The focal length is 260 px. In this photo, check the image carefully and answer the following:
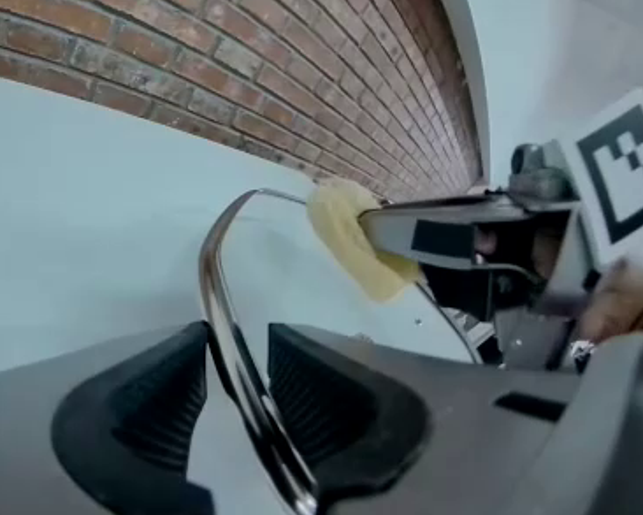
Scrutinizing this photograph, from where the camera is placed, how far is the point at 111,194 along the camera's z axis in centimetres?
18.8

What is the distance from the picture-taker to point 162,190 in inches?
9.73

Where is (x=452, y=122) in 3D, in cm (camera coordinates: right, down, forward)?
(76.4, -69.6, 136.8)

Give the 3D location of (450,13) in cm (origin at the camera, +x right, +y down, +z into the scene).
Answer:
(48.6, -73.4, 65.0)

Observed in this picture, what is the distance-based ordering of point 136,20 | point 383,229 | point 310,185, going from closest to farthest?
point 383,229 < point 136,20 < point 310,185

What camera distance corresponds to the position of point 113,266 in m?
0.15

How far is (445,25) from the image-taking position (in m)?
0.76

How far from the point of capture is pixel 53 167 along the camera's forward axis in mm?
147

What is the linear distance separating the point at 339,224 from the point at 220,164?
29.7cm

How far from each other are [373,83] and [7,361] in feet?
3.18

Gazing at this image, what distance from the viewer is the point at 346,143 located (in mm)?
905

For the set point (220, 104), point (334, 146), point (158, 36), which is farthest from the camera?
point (334, 146)

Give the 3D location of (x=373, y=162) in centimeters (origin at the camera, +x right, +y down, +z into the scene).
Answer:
(23.5, -39.4, 112.3)

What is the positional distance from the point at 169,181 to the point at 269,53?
422mm

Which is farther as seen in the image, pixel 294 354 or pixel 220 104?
pixel 220 104

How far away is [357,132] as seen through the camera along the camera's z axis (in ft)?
2.94

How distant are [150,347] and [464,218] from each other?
0.531 feet

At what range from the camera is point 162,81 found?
0.37 meters

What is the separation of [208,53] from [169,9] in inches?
4.61

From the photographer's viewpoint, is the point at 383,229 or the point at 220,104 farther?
the point at 220,104

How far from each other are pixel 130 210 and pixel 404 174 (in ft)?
4.75

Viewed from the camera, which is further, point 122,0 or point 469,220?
point 122,0

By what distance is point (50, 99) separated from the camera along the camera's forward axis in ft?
0.61
